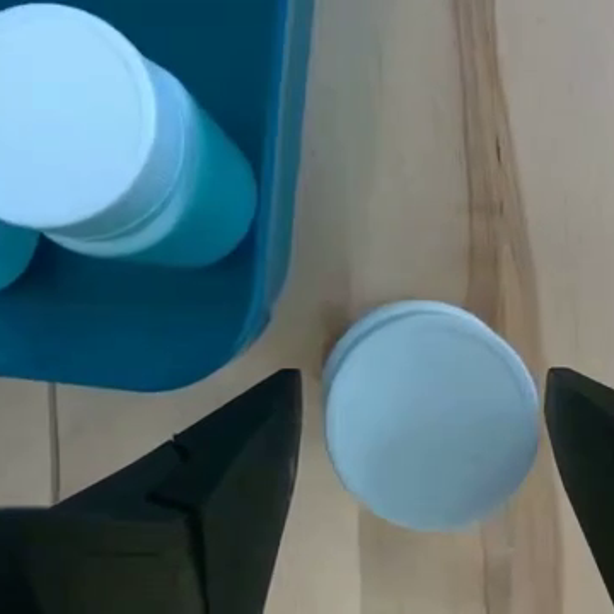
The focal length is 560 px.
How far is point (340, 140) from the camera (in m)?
0.160
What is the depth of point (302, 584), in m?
0.160
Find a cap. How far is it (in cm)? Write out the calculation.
Position in the image: (427, 377)
Edge pixels: (325, 419), (537, 412)
Apparent size = √((537 - 325)² + (419 - 412)²) = 212 px
Physical size ≈ 3.5 cm
Depth = focal length × physical size / apparent size = 560 × 3.5 / 212 = 9.2 cm
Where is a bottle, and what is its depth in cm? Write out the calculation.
Position in the image: (82, 147)
Edge pixels: (27, 228), (159, 67)
Apparent size = √((159 - 27)² + (228 - 67)²) = 208 px
Physical size ≈ 3.4 cm
Depth = focal length × physical size / apparent size = 560 × 3.4 / 208 = 9.2 cm
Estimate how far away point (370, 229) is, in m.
0.161
